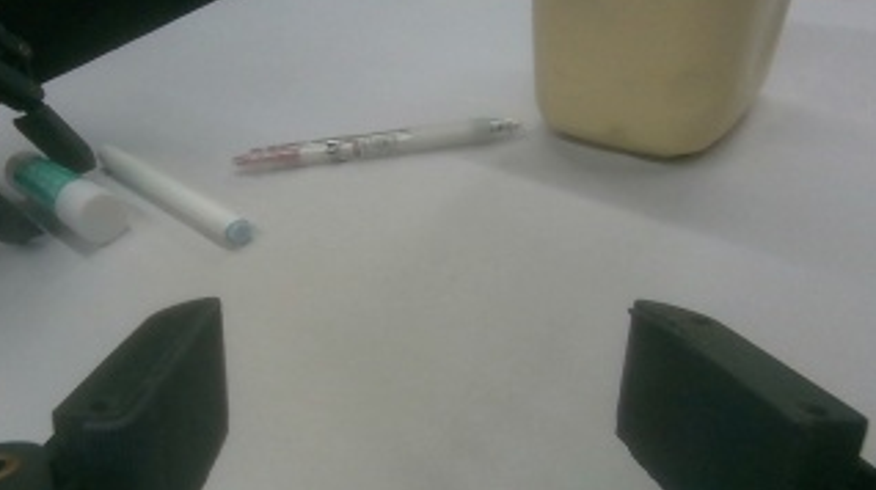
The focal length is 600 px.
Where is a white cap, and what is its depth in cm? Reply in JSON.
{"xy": [92, 210], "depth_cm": 28.6}
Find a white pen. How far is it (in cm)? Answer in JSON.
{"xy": [411, 139], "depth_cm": 29.8}
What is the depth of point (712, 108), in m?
0.232
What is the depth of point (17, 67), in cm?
30.3
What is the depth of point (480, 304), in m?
0.219
